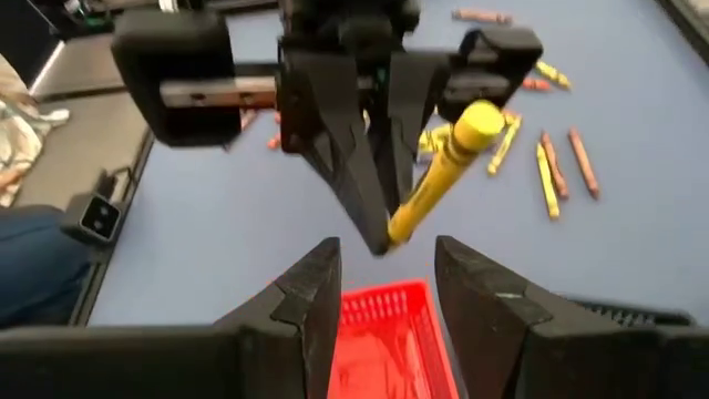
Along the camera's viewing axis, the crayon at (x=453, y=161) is 9cm out.
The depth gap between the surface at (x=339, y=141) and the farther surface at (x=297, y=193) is 28cm.
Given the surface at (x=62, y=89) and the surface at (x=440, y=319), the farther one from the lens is the surface at (x=62, y=89).
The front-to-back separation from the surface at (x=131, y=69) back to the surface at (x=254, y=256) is 25cm.
